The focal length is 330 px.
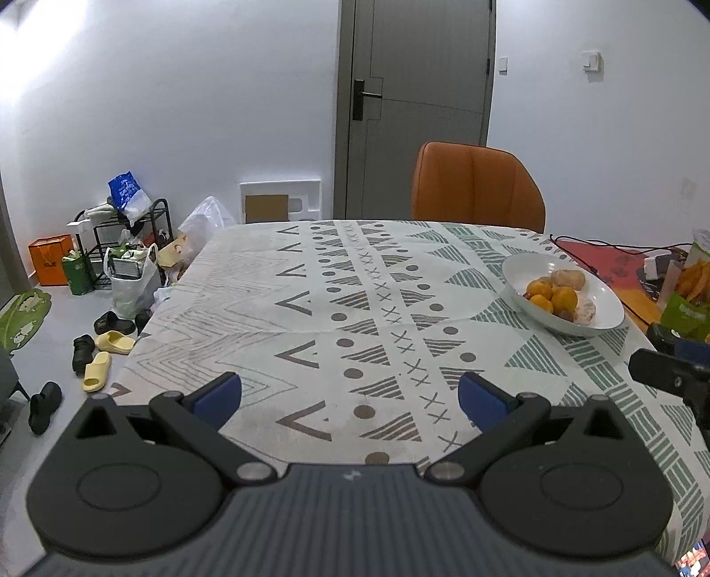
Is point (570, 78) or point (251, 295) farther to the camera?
point (570, 78)

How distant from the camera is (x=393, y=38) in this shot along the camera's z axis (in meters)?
1.368

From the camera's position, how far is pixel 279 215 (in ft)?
5.905

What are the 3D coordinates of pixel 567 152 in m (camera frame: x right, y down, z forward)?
(0.909, -0.604, 1.076)

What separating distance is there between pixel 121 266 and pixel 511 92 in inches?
89.36

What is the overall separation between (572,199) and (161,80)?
214.0 cm

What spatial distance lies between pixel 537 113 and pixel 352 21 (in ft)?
3.478

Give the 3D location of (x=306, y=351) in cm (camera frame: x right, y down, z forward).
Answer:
(-4.7, 5.7, 33.7)

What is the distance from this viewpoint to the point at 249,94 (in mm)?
1467

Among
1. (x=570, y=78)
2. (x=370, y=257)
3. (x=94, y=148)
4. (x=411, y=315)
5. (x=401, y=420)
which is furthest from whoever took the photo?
(x=94, y=148)

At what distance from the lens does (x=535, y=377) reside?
0.305 metres

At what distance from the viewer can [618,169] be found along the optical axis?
814mm

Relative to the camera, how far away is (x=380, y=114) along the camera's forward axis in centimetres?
160.5

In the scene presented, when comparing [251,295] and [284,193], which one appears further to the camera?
[284,193]

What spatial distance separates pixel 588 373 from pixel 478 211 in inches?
29.62

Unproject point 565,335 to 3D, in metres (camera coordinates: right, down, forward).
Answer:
(0.285, 0.052, 0.371)

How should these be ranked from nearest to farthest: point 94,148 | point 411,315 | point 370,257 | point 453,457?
point 453,457
point 411,315
point 370,257
point 94,148

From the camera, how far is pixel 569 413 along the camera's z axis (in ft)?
0.252

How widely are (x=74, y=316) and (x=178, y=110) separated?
1358mm

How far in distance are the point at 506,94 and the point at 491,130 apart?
269 mm

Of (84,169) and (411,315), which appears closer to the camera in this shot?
(411,315)

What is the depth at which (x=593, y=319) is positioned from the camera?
0.382m

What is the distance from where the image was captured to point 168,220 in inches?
68.64
